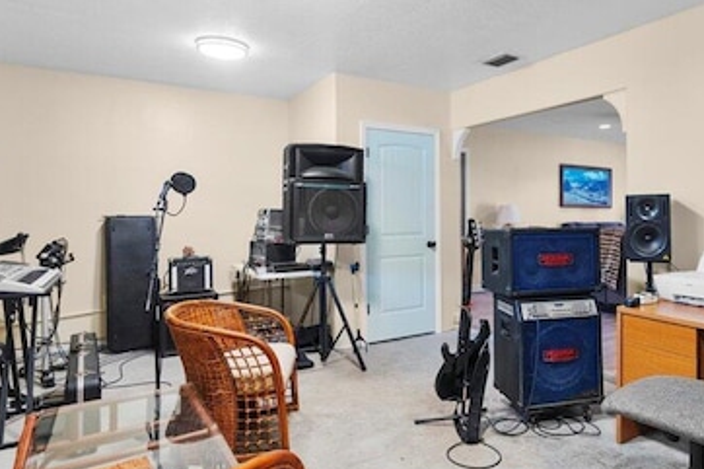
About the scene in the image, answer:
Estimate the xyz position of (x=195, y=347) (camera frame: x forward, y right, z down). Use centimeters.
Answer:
(221, -59, 45)

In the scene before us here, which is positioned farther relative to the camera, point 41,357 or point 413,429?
point 41,357

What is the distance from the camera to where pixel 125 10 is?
10.7ft

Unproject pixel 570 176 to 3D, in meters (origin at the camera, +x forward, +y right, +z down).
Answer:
(6.96, 3.38, -0.90)

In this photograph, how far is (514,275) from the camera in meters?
2.55

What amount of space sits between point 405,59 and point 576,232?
2047mm

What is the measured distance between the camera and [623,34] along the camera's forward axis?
293cm

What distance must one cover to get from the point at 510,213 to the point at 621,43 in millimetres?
3574

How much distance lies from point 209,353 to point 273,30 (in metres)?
2.22

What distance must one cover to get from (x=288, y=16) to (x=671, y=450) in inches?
128

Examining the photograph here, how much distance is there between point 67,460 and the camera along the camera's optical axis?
76.9 inches

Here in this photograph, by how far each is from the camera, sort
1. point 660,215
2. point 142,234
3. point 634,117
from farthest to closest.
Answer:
point 142,234, point 634,117, point 660,215

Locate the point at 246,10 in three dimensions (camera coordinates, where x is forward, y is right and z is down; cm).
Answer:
(310, -59, -135)

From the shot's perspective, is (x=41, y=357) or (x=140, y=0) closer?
(x=140, y=0)

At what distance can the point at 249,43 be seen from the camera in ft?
12.1

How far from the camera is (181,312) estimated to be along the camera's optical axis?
8.42ft

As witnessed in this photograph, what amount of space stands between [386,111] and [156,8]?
1.96 meters

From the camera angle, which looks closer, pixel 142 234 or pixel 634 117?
pixel 634 117

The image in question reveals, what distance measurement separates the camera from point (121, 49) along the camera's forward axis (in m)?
4.03

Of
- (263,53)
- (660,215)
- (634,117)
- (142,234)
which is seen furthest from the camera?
(142,234)

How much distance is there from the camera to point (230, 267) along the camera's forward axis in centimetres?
533

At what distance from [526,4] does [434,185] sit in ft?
7.16

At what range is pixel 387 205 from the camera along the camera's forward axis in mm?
4523
